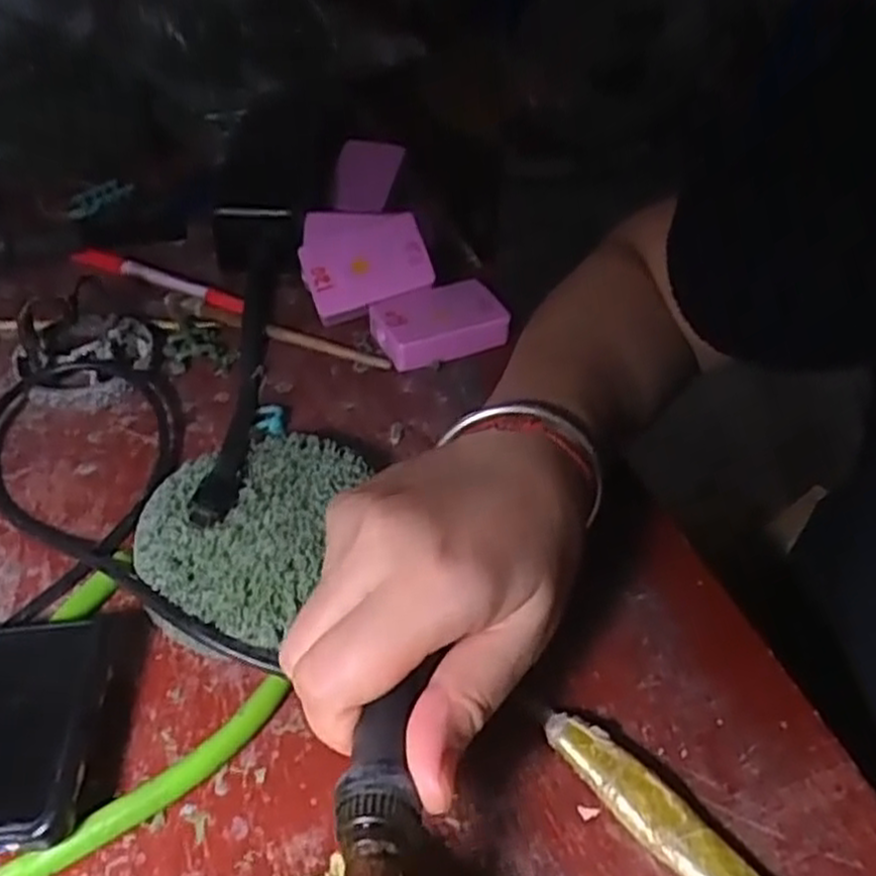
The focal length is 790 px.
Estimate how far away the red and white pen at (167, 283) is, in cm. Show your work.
Edge pixels: (74, 253), (244, 307)
Real span across the view: about 10.7 cm
Span in pixels = sqrt((244 - 74)^2 + (307 - 253)^2) = 178 px
Depth = focal length * real span / span in pixels = 790 * 10.7 / 178 = 47.5 cm
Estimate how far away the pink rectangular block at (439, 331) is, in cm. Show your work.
Edge pixels: (375, 339), (505, 307)
Real span across the view: about 7.5 cm
Span in pixels = sqrt((505 - 375)^2 + (339 - 307)^2) = 134 px
Depth = focal length * real span / span in pixels = 790 * 7.5 / 134 = 44.2 cm
